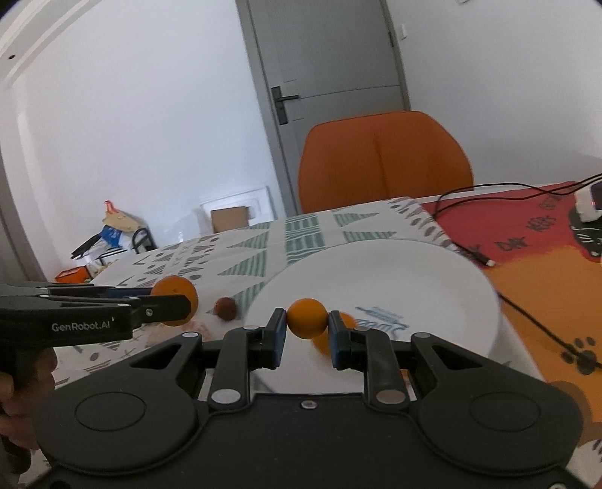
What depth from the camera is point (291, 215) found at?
1.754 metres

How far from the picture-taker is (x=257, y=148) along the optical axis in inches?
62.42

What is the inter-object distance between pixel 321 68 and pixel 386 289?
1.548m

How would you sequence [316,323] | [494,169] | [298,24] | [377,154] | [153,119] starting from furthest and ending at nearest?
[153,119]
[298,24]
[494,169]
[377,154]
[316,323]

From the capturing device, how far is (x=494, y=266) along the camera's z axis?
0.273m

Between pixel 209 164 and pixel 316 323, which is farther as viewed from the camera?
pixel 209 164

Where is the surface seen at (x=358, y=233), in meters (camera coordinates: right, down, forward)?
(0.070, -0.022, 0.400)

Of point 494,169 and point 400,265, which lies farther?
point 494,169

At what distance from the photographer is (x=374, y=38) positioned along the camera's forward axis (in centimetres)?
129.0

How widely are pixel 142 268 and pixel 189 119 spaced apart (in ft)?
4.506

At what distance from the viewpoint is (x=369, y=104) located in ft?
4.826

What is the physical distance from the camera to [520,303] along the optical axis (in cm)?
21.2

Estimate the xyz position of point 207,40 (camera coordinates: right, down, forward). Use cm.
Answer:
(-61.4, -125.8, 126.7)

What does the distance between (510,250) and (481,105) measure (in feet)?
2.690

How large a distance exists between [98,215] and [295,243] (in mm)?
2080

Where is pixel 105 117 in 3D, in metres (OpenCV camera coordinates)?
(-1.413, -0.914, 1.413)

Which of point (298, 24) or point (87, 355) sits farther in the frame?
point (298, 24)

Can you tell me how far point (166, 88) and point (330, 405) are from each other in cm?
191.1

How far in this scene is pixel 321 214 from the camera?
503 millimetres

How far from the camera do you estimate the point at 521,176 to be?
27.50 inches

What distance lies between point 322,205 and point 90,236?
2119mm

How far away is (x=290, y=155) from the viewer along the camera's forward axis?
159.8 centimetres

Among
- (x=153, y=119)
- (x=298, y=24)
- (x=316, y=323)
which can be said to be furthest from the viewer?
(x=153, y=119)
